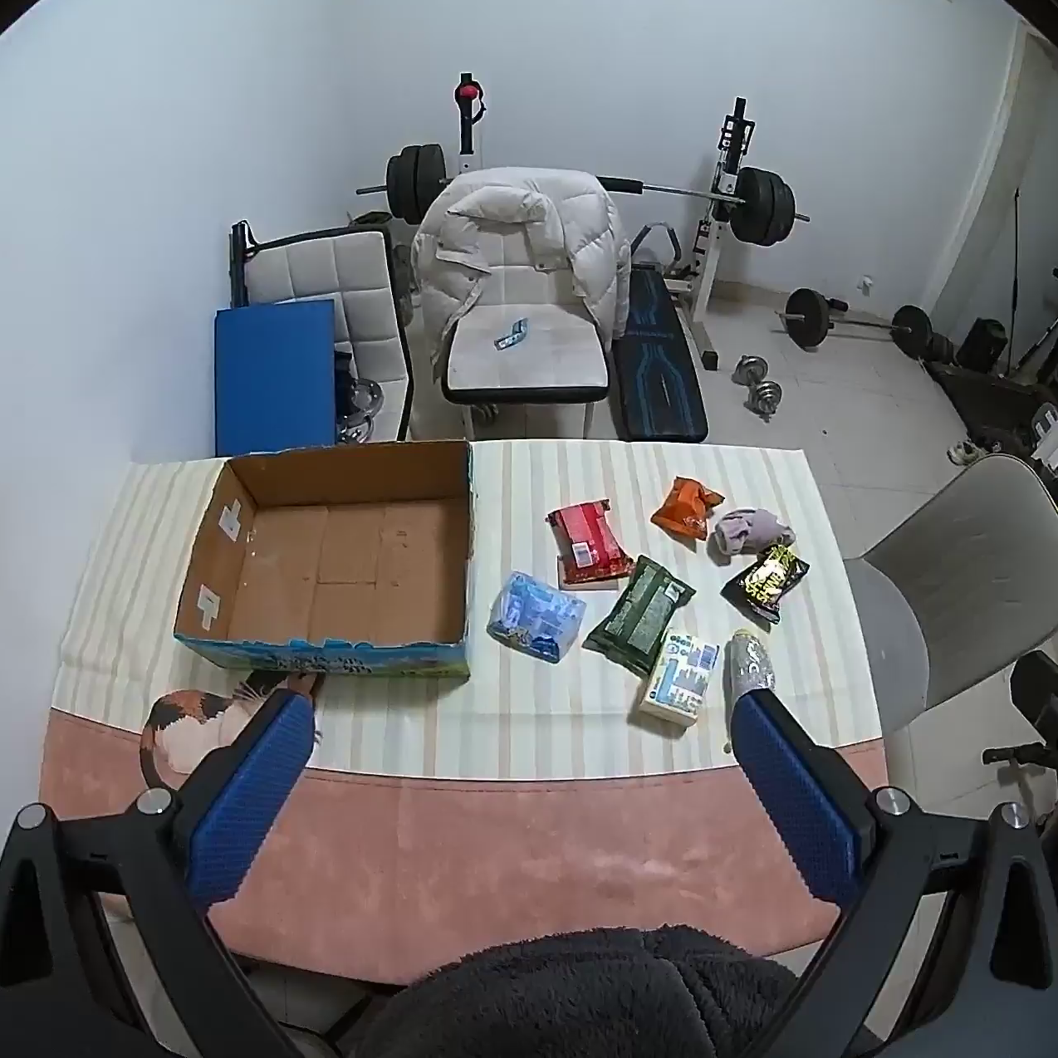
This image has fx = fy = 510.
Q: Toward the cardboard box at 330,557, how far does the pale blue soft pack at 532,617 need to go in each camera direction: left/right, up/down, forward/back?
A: Left by 10.5 inches, up by 2.6 inches, forward by 2.6 inches.
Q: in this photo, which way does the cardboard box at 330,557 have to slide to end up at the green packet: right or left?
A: Right.
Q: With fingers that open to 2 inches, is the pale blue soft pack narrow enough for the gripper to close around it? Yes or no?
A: No.
